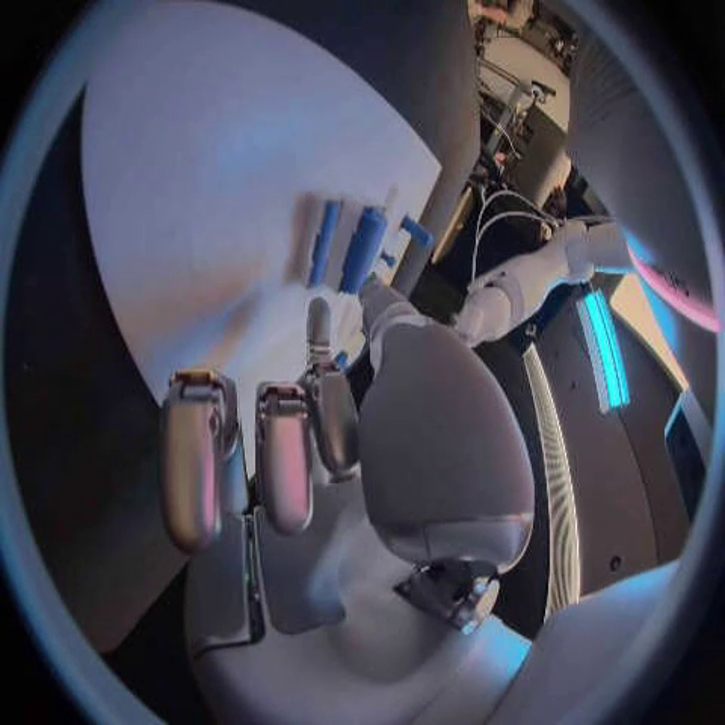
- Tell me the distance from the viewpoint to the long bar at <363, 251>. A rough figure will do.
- It's 0.15 m away.
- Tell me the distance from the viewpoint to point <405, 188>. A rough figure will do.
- It's 0.20 m away.
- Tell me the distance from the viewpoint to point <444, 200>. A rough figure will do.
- It's 0.40 m away.
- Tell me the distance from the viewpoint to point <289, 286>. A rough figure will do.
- It's 0.14 m away.
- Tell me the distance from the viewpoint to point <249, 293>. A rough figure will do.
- It's 0.11 m away.
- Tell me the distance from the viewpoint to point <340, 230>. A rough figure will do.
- It's 0.13 m away.
